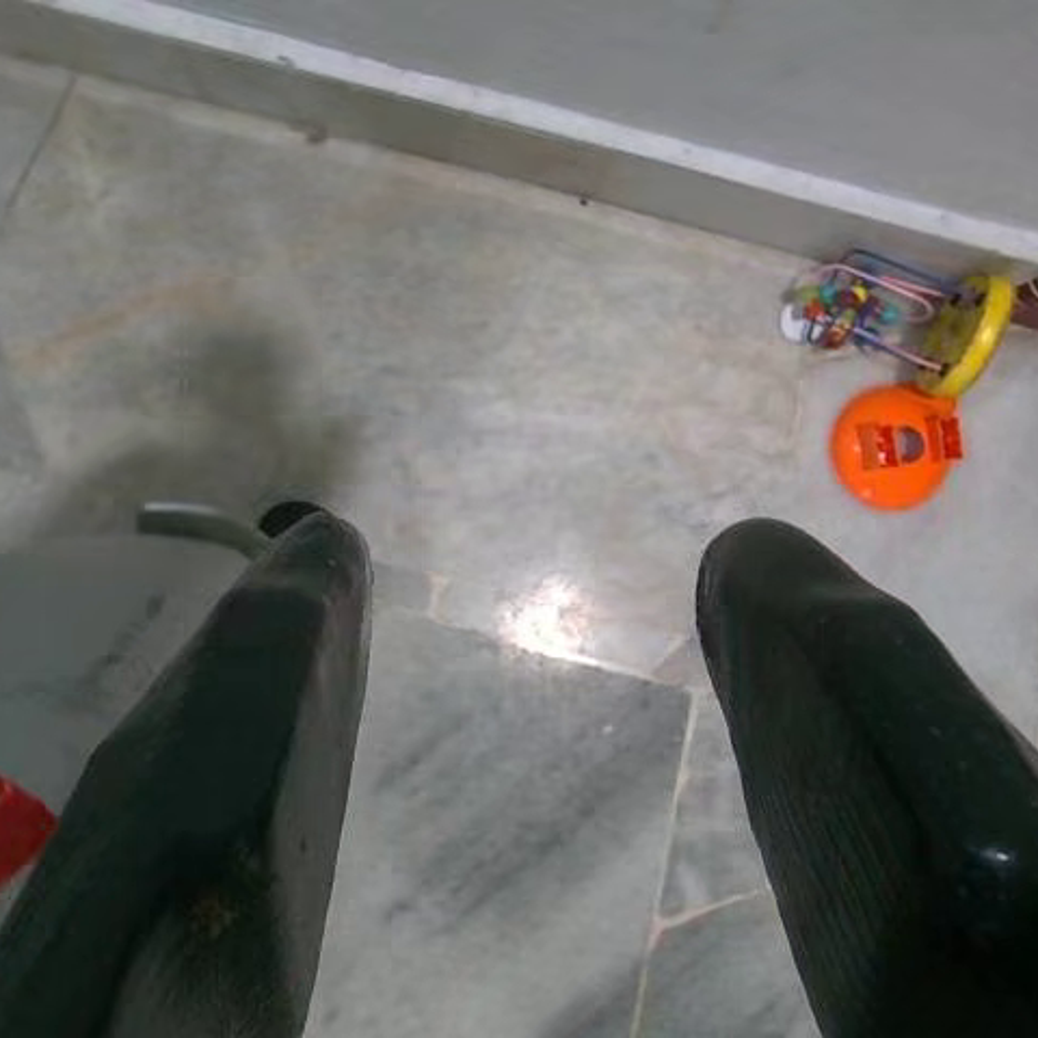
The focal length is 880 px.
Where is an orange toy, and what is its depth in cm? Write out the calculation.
Pixel: (896, 437)
Endpoints: (831, 447), (961, 447)
Span in the image = 961 − 831 = 130 px
Physical span ≈ 9.1 cm
Depth = focal length × physical span / span in the image = 880 × 9.1 / 130 = 61.6 cm
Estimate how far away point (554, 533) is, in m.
0.652
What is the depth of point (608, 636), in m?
0.653
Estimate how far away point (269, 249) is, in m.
0.645
